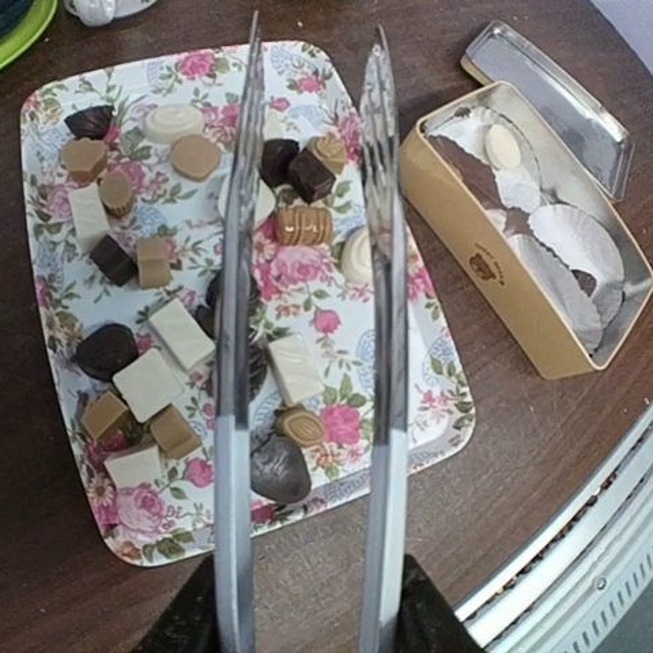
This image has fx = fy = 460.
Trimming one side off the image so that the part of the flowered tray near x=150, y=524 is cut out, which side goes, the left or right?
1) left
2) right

1)

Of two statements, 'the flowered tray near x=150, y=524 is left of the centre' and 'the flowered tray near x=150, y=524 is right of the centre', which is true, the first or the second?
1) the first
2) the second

1)

